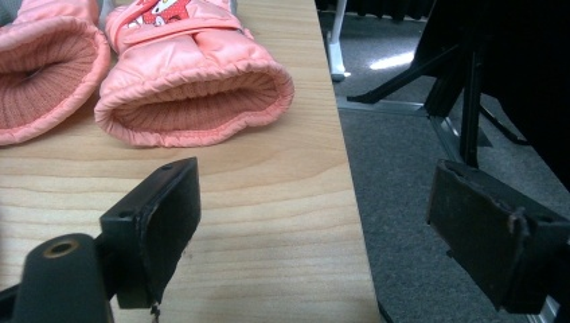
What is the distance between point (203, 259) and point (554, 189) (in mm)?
1328

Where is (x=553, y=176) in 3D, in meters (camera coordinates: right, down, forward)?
(0.977, 0.058, 1.055)

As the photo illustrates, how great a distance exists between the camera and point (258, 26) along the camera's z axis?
293 mm

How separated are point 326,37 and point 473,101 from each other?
91.6 centimetres

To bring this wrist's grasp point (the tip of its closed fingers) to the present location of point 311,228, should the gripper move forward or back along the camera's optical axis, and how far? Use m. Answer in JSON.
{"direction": "forward", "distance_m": 0.024}

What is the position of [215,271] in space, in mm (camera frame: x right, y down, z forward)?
(-28, 45, 119)

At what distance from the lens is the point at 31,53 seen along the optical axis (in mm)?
145

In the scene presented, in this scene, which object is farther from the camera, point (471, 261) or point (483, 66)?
point (483, 66)

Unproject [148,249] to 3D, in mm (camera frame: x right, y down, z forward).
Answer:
(-30, 20, 65)

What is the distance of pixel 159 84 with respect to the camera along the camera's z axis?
133 millimetres

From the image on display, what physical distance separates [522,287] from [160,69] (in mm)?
151

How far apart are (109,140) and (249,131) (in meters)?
0.079

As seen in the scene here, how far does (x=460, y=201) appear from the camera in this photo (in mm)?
79

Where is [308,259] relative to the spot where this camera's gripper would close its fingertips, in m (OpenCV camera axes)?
(0.002, 0.036, 0.013)

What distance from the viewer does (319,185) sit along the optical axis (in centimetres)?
15.4

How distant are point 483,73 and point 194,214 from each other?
1.253 m

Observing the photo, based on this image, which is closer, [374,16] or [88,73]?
[88,73]

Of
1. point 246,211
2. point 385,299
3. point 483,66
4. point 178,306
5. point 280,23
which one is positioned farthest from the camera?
point 483,66

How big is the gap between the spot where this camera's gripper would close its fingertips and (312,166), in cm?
5.2

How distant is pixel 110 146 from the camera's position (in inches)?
6.37

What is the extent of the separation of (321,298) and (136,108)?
125 mm

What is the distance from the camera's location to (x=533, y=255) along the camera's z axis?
6.1 centimetres

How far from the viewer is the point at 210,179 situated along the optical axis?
15.1 cm

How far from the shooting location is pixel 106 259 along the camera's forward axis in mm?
62

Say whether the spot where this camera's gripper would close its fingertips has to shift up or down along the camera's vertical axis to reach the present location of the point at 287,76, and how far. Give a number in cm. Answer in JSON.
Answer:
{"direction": "up", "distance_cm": 5.2}

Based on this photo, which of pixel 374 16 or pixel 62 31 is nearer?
pixel 62 31

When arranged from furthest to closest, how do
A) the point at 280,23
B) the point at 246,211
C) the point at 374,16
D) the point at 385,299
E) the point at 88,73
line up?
the point at 374,16
the point at 385,299
the point at 280,23
the point at 88,73
the point at 246,211
